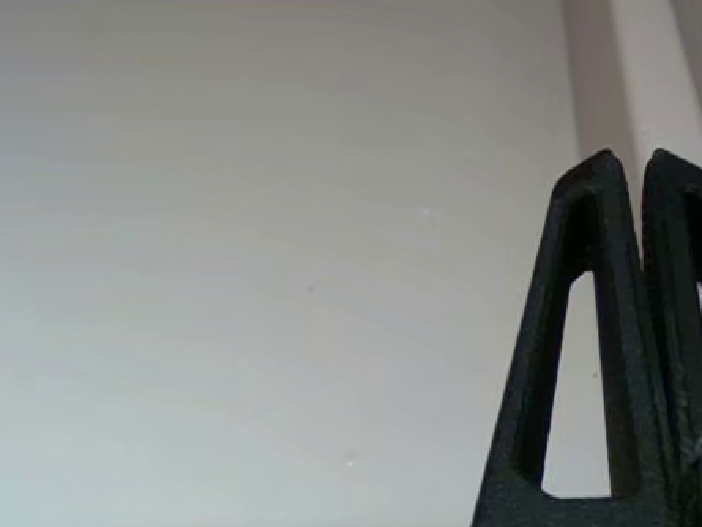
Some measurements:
The surface at 295,29 vs the surface at 109,190, which is nearer the lens?
the surface at 109,190
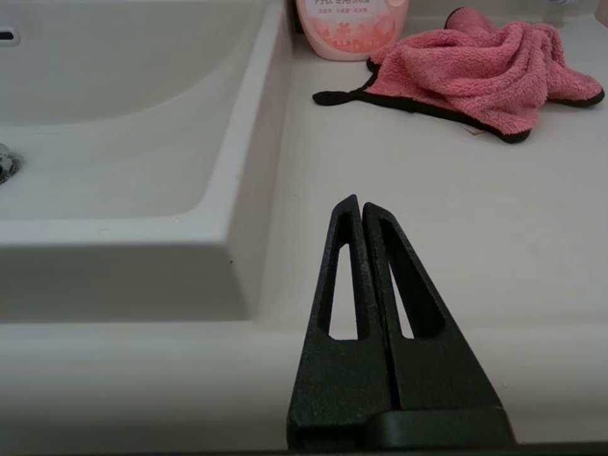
The surface at 273,323 vs the surface at 601,95, which is nearer the lens?
the surface at 273,323
